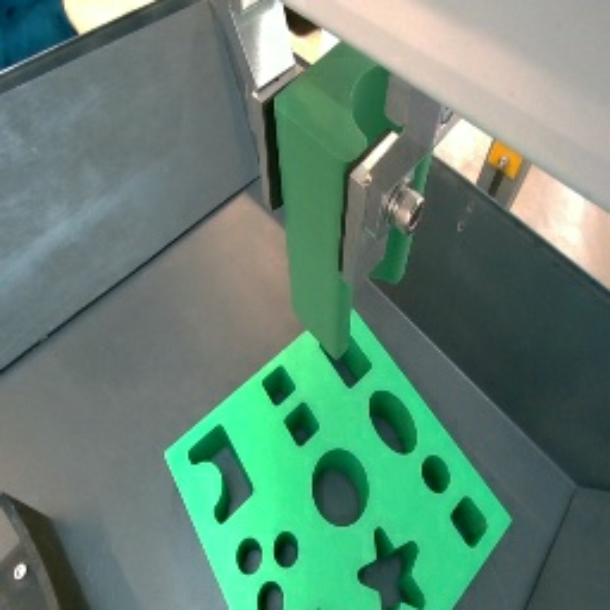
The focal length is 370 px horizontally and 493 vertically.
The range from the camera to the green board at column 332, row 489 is 37 centimetres.
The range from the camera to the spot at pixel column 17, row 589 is 31 centimetres.
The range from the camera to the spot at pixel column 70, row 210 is 43 centimetres.
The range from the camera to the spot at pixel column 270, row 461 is 34 centimetres.
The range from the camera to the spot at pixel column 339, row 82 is 13 centimetres.
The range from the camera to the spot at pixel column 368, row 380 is 38 centimetres.
